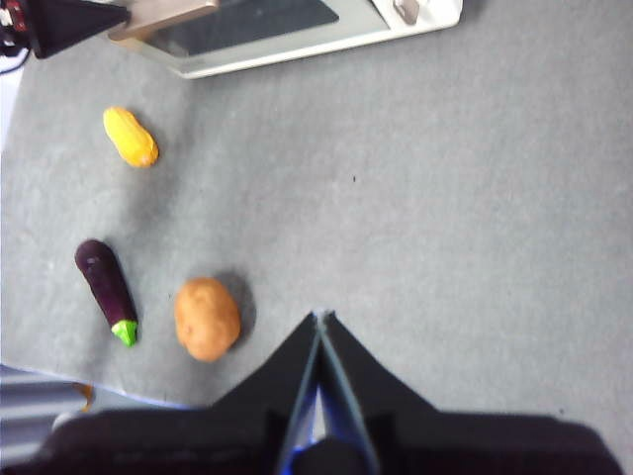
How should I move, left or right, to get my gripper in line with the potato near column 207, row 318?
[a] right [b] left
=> b
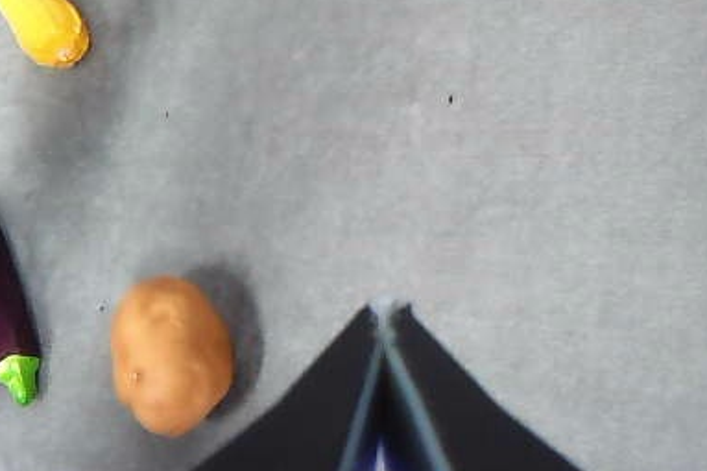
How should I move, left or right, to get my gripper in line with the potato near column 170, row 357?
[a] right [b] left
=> b
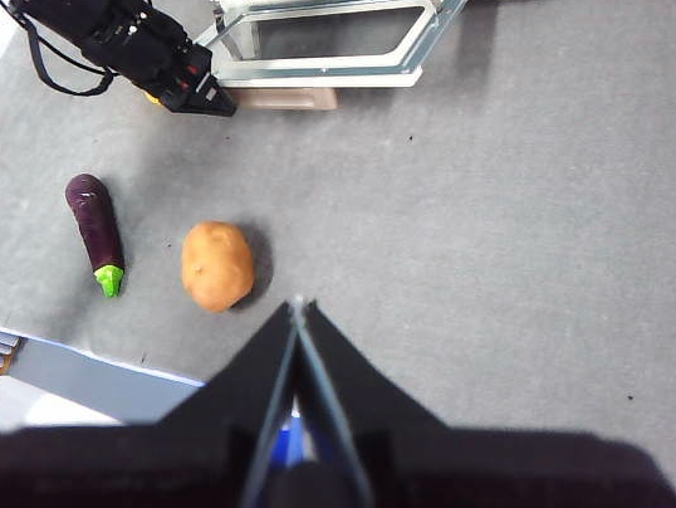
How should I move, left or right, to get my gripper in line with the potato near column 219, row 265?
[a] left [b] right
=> a
